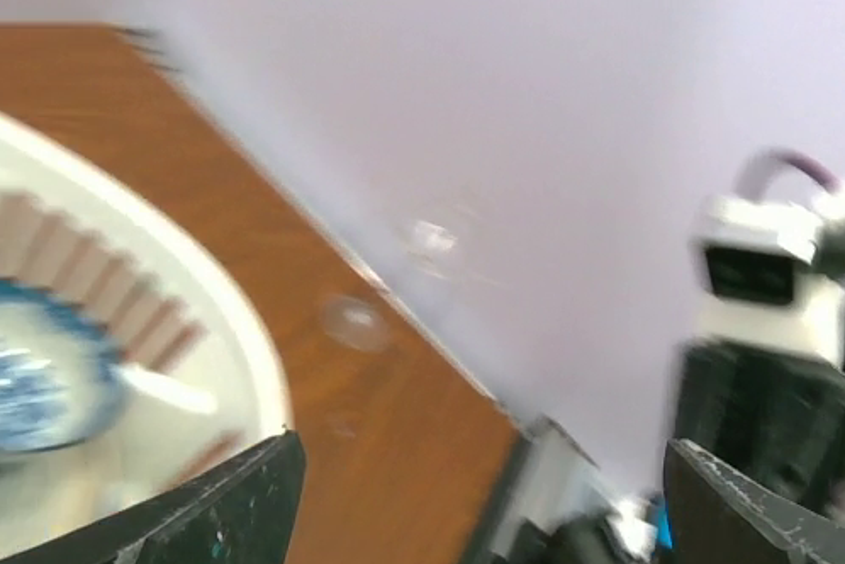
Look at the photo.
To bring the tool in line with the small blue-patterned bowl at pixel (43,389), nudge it left.
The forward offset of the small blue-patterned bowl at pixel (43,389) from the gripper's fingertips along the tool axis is 6.5 in.
